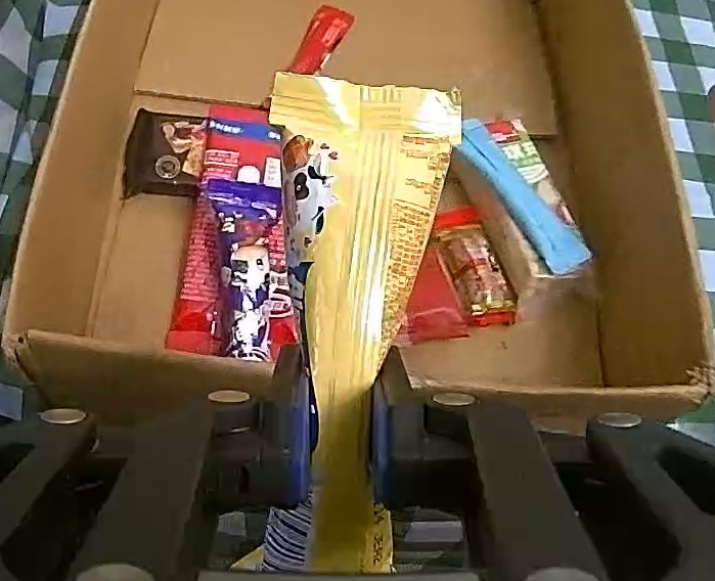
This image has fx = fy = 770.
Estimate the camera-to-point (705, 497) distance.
3.2in
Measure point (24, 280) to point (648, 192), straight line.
11.2in
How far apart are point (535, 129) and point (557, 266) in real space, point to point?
4.7in
